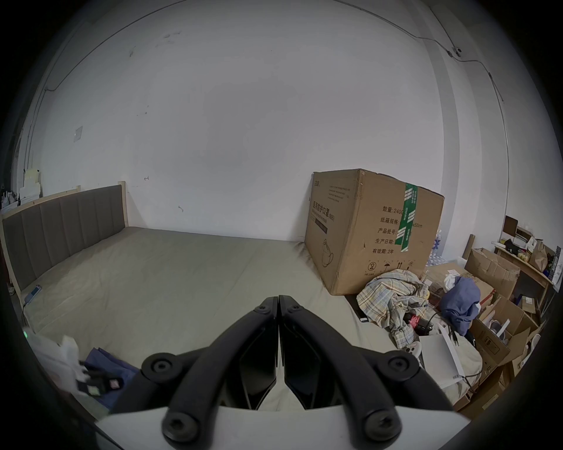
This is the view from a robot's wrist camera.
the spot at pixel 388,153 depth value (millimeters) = 1060
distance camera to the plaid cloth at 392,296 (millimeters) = 477
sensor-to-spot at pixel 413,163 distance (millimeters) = 1093
